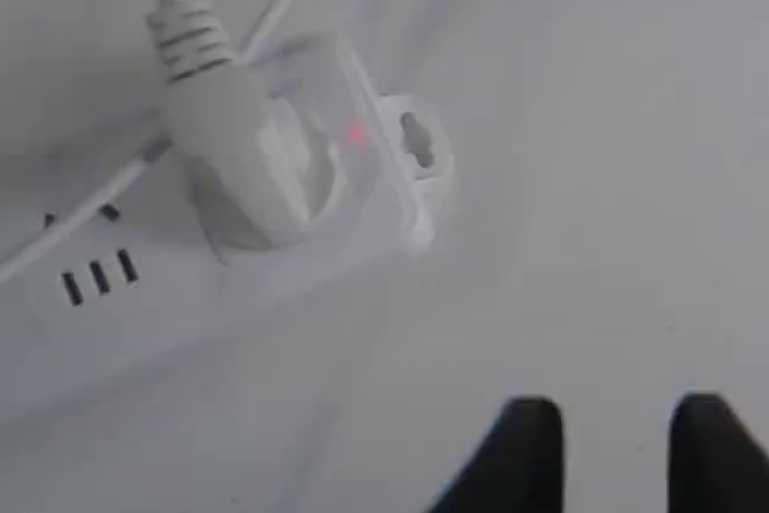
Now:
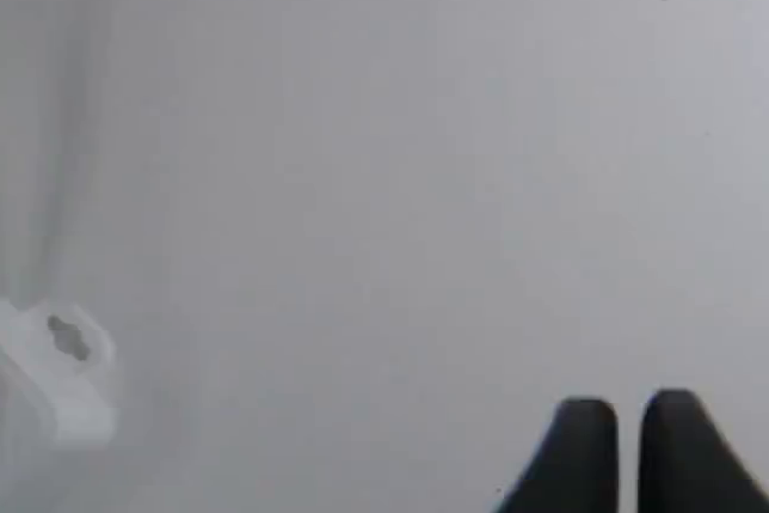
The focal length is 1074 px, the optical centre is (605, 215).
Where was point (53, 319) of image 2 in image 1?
[407, 116]
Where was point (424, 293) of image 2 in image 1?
[762, 239]
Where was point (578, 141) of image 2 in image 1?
out of view
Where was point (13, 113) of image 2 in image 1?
out of view
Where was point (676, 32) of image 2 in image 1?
out of view
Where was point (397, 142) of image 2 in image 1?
out of view
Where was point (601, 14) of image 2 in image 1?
out of view
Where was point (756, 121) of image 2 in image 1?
out of view
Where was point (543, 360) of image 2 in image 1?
out of view
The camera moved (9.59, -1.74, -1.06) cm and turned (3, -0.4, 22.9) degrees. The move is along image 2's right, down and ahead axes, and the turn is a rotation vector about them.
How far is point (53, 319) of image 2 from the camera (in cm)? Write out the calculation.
Same point in image 1: (407, 116)
Lens distortion: small
Corrected for the turn = (407, 116) rotated by (-3, 0.4, -22.9) degrees = (403, 254)
Disparity in x = 403 − 53 = 350 px
Pixels from centre = 403 − 605 = -202 px
Depth = (focal length × move right − pixels from centre × move ahead) ÷ disparity = (1074 × 9.59 − (-202) × (-1.06)) ÷ 350 = (10299.66 − 214.12) ÷ 350 = 10085.54 ÷ 350 = 28.8 cm
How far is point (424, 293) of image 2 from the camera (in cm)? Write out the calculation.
Same point in image 1: (762, 239)
Lens distortion: small
Corrected for the turn = (762, 239) rotated by (-3, 0.4, -22.9) degrees = (778, 229)
Disparity in x = 778 − 424 = 354 px
Pixels from centre = 778 − 605 = 173 px
Depth = (focal length × move right − pixels from centre × move ahead) ÷ disparity = (1074 × 9.59 − 173 × (-1.06)) ÷ 354 = (10299.66 − (-183.38)) ÷ 354 = 10483.04 ÷ 354 = 29.6 cm
